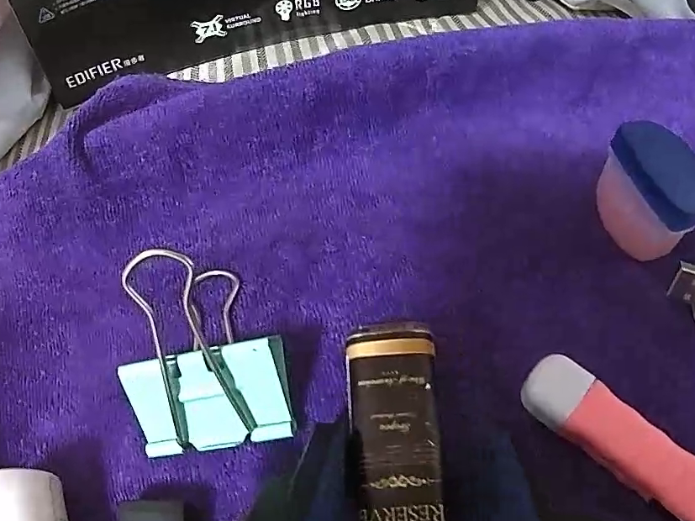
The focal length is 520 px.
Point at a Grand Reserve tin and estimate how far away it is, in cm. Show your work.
Pixel: (401, 465)
Opposite edges: (357, 487), (442, 481)
Size in the image = sqrt((442 - 357)**2 + (487 - 481)**2) = 85 px
Real size ~ 1.9 cm
Depth = focal length * real size / size in the image = 520 * 1.9 / 85 = 11.6 cm
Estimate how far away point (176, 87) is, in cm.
15.0
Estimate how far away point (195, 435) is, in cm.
11.9
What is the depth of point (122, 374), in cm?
11.0
